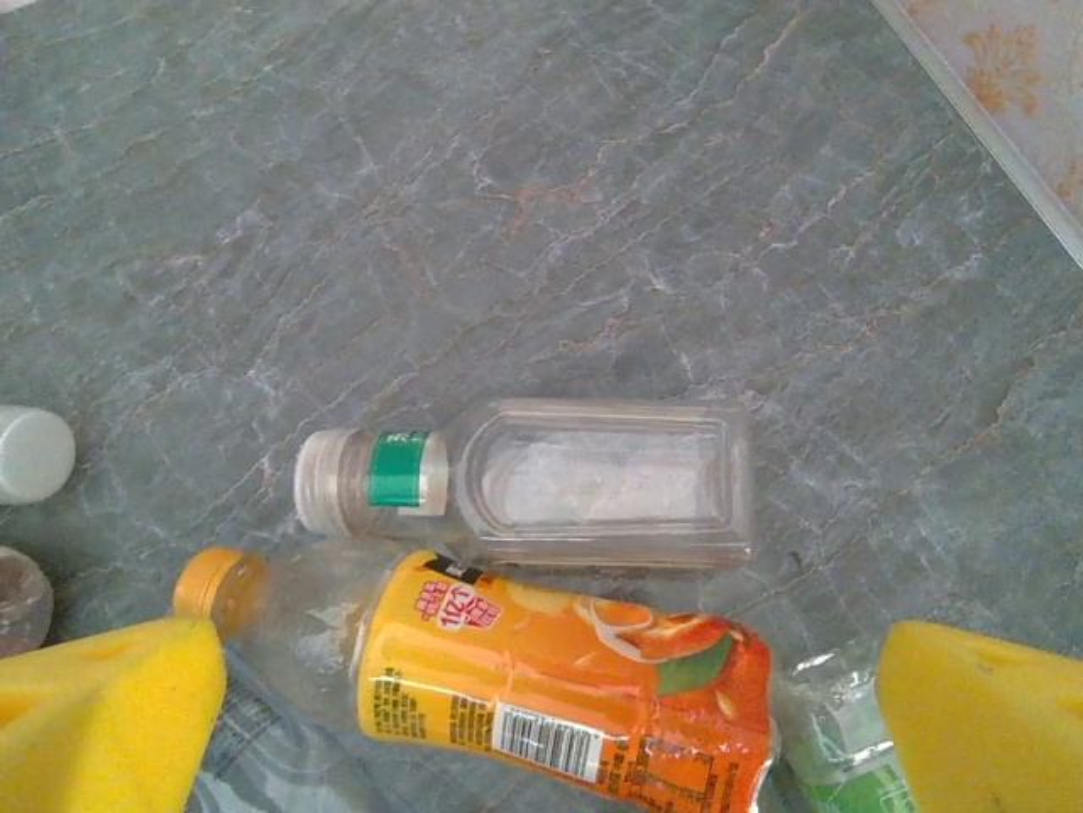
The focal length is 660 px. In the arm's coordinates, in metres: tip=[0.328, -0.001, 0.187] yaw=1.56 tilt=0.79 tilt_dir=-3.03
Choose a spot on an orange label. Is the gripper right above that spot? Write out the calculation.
Orange label: pixel (559, 678)
Where the gripper would land: (598, 638)
Error right in the picture ≈ -0.013 m
Error up in the picture ≈ -0.011 m
Picture right, in the arm's axes = (cos(yaw), sin(yaw)) = (cos(1.56), sin(1.56)) = (0.011, 1.000)
Picture up, in the arm's axes = (-sin(yaw), cos(yaw)) = (-1.000, 0.011)
Move = error right · picture right + error up · picture up = -0.013 · (0.011, 1.000) + (-0.011) · (-1.000, 0.011) = (0.011, -0.013) m
Target = tip + move = (0.328, -0.001) + (0.011, -0.013) = (0.339, -0.014) m
Distance to move = √(0.011² + (-0.013)²) = 0.017 m
Lined up (within 0.02 m)? 0.017 < 0.02, so yes
